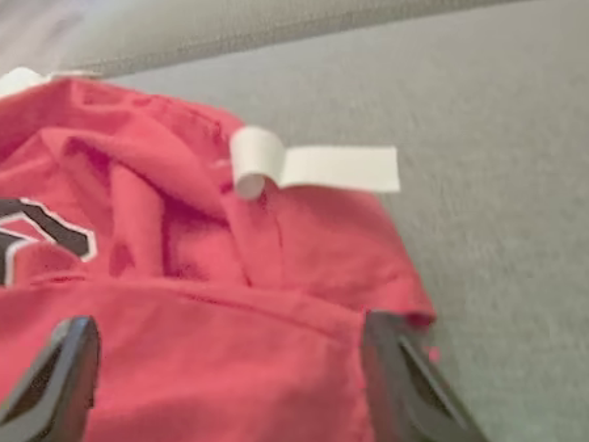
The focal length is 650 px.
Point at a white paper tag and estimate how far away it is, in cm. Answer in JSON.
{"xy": [339, 167], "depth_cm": 18.6}
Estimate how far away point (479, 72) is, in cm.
28.7
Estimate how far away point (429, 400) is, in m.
0.09
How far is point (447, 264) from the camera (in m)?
0.20
